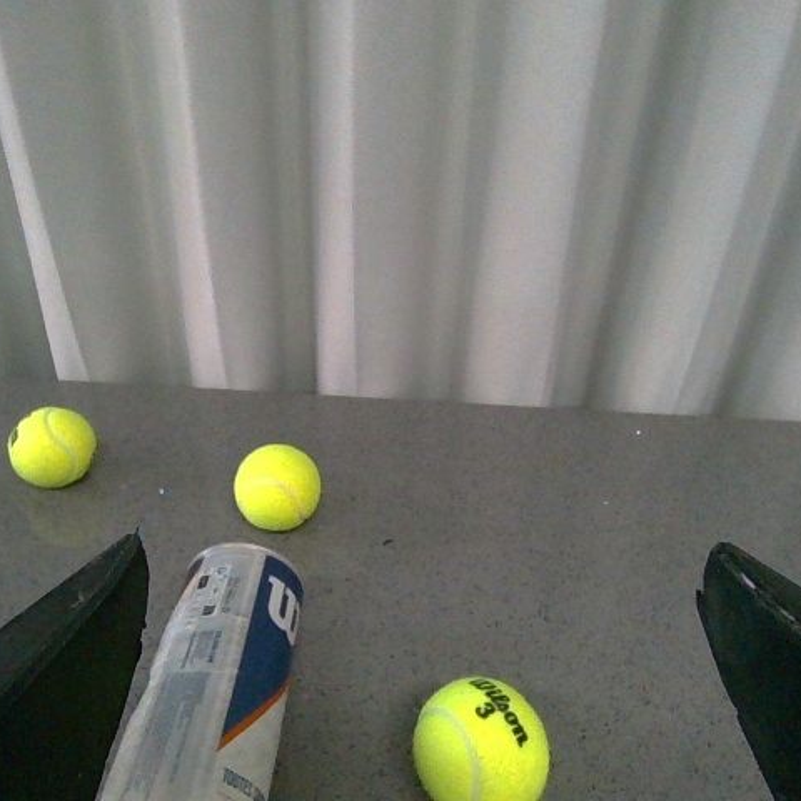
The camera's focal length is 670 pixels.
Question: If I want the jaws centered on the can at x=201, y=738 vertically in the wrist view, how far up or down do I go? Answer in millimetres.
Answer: down by 194mm

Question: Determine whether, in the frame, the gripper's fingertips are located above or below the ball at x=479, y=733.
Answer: above

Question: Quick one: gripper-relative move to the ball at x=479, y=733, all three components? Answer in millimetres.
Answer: right by 49mm, down by 223mm and forward by 120mm

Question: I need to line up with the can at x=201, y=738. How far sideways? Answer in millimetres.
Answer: left by 76mm

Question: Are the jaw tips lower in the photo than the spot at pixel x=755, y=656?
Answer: no

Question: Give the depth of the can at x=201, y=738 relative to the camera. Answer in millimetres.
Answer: 283mm

